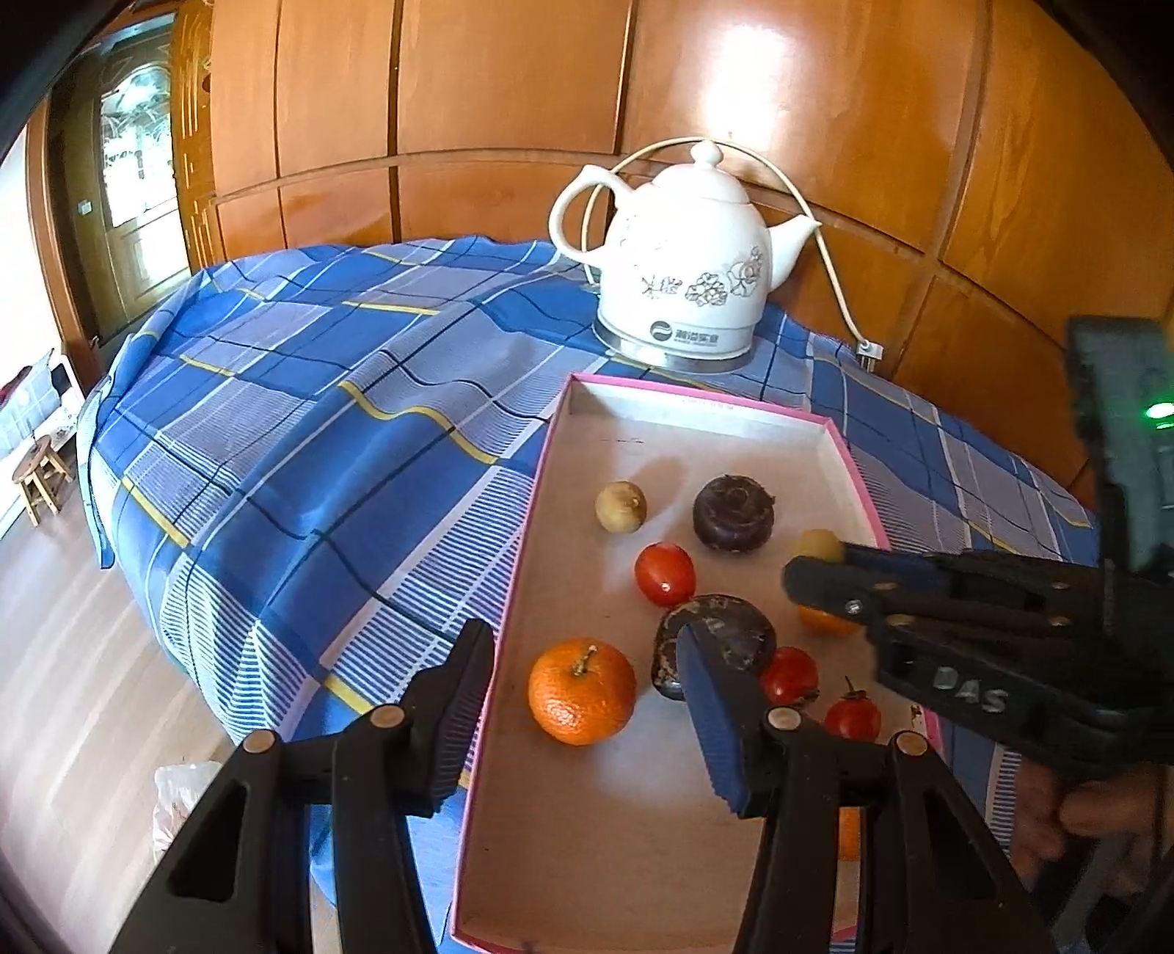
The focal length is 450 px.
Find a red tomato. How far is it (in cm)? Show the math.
Location: (666, 577)
Edge pixels: (636, 584), (693, 565)
Size in the image = √((693 − 636)² + (584 − 565)²) = 60 px
Real size ≈ 2.6 cm
Distance from the camera = focal length × real size ÷ size in the image = 450 × 2.6 ÷ 60 = 19.5 cm
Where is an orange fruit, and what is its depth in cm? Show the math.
Location: (580, 690)
Edge pixels: (527, 692), (635, 692)
Size in the image = 635 − 527 = 108 px
Real size ≈ 3.7 cm
Distance from the camera = focal length × real size ÷ size in the image = 450 × 3.7 ÷ 108 = 15.4 cm
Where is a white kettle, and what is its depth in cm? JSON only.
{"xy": [687, 260], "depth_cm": 29.8}
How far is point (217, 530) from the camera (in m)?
0.191
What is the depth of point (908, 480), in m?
0.298
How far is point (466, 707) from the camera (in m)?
0.090
